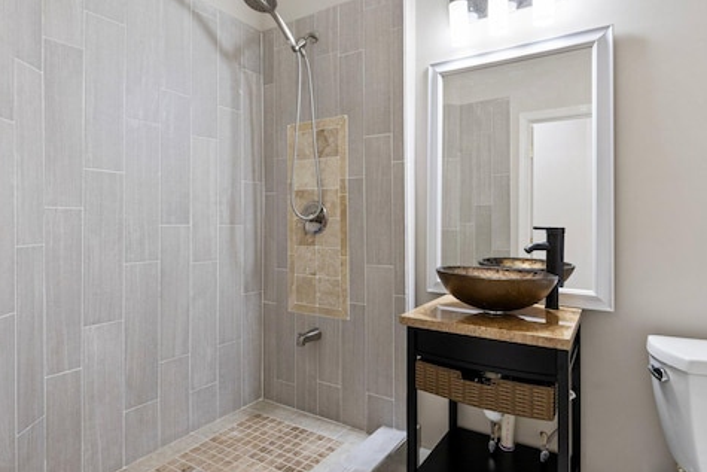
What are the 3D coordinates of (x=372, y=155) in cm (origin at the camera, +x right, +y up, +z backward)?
(10, 39, -195)

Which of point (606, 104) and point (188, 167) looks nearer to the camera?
point (606, 104)

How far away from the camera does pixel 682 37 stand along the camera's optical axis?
123cm

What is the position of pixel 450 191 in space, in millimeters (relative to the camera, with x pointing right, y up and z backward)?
(434, 200, -1770)

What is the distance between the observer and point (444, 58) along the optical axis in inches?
68.9

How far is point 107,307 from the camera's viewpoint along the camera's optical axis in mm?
1774

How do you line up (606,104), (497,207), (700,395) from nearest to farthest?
(700,395)
(606,104)
(497,207)

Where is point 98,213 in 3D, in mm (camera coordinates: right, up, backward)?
(-1001, 93, -1729)

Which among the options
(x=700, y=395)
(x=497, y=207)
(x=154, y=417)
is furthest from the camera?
(x=154, y=417)

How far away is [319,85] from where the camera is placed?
213 centimetres

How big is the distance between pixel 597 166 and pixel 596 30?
483 millimetres

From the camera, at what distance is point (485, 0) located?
162 centimetres

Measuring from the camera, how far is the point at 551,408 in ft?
3.68

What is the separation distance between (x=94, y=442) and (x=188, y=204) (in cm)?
103

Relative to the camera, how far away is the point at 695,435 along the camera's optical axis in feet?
3.59

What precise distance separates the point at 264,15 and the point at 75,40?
3.46ft

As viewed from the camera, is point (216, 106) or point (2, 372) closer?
point (2, 372)

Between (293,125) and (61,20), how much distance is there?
102 centimetres

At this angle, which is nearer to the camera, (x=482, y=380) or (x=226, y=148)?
(x=482, y=380)

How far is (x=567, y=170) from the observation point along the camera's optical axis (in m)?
1.45

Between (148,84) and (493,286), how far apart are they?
5.52ft

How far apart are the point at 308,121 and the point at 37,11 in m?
1.11

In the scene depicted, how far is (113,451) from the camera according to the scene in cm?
179
